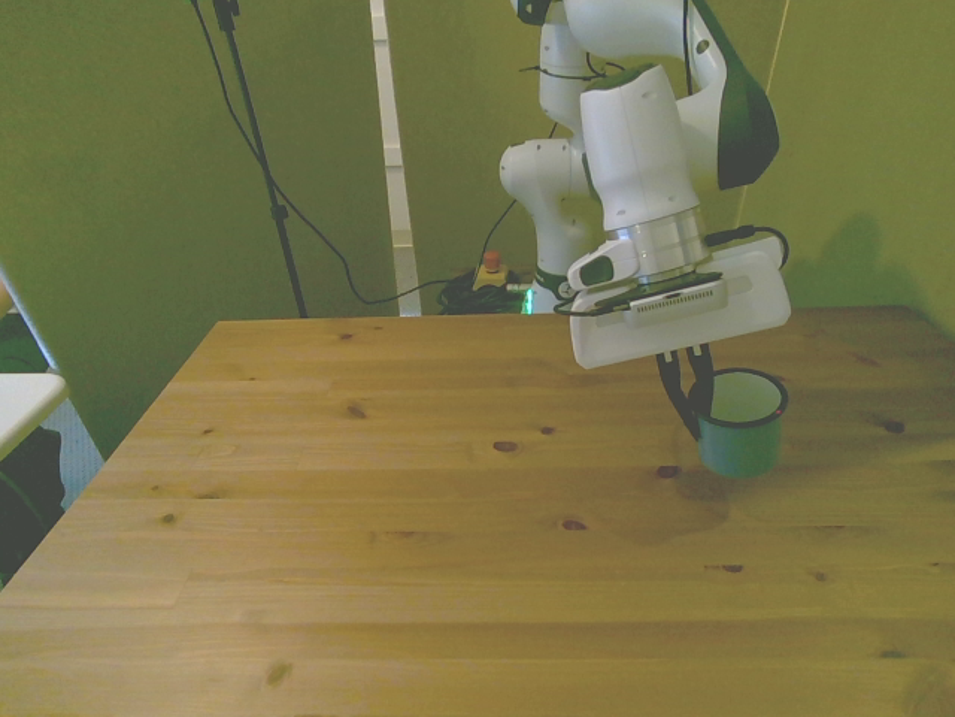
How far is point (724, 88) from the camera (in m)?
0.557
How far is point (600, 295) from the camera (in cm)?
55.0
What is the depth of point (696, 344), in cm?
56.2
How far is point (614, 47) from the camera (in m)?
0.684
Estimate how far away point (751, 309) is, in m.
0.536
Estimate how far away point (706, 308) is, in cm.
54.4
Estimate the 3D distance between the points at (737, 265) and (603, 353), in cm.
14.3
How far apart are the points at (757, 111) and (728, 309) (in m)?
0.182
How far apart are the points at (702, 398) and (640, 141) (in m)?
0.249
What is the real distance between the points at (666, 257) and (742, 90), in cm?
18.0
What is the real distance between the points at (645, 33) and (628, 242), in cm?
29.3
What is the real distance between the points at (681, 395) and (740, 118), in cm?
26.1
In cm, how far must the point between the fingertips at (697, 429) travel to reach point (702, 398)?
4.0
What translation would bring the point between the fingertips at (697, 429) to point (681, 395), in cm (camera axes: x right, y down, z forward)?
-2.3, -3.6, -1.8
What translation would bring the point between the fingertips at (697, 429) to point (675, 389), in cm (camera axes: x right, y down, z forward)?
-2.9, -4.2, -1.9
